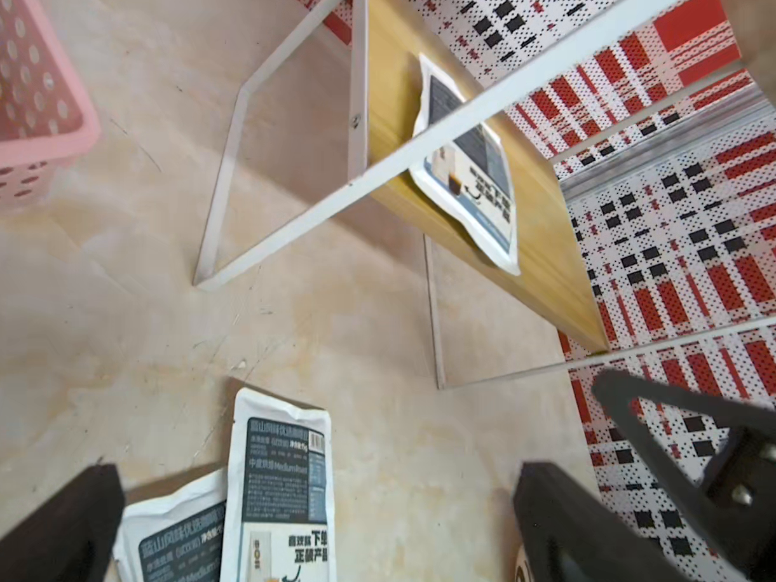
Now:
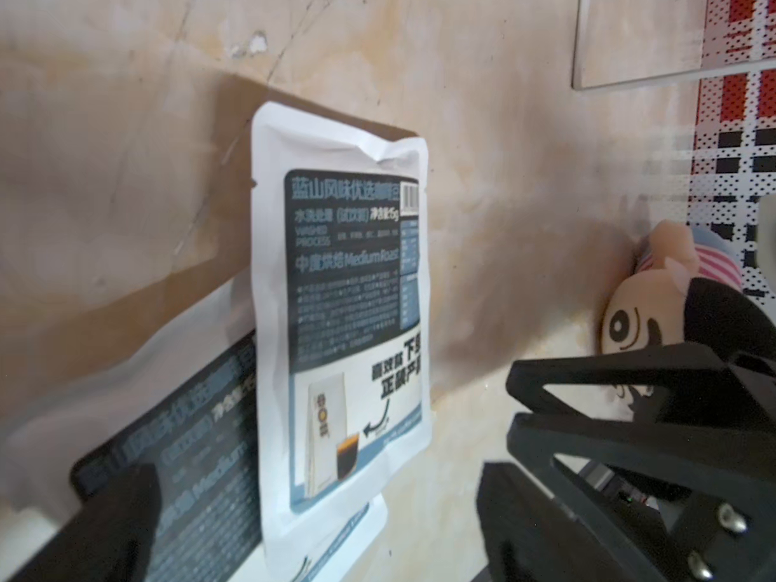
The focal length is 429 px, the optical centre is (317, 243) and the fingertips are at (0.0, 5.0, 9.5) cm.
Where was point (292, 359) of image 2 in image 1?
[243, 513]
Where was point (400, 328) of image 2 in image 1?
[308, 518]
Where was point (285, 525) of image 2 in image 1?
out of view
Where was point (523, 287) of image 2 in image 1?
[417, 526]
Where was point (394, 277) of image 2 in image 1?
[304, 484]
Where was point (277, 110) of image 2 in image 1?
[247, 391]
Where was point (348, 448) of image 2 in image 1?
out of view
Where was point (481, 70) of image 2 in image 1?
[366, 376]
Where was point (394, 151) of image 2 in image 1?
[307, 416]
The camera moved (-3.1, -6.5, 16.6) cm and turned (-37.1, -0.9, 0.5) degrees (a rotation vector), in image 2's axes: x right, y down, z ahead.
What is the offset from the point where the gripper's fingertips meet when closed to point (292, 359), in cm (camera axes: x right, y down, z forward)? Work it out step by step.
In image 1: (243, 513)
Lens distortion: small, but non-square pixels can throw off triangulation
Estimated depth ≈ 12.6 cm
Right of the camera ≈ -0.7 cm
Down from the camera ≈ 3.2 cm
From the fingertips = (right, down, depth) - fingertips = (-0.7, 3.2, 12.6) - (0.0, 5.0, 9.5) = (-0.7, -1.8, 3.1) cm
Between the fingers? no
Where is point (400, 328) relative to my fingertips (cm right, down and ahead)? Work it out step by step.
In image 1: (308, 518)
Lens distortion: small, but non-square pixels can throw off triangulation
Estimated depth ≈ 16.0 cm
Right of the camera ≈ 3.1 cm
Down from the camera ≈ 2.9 cm
From the fingertips = (right, down, depth) - fingertips = (3.1, 2.9, 16.0) - (0.0, 5.0, 9.5) = (3.1, -2.1, 6.5) cm
Between the fingers? no
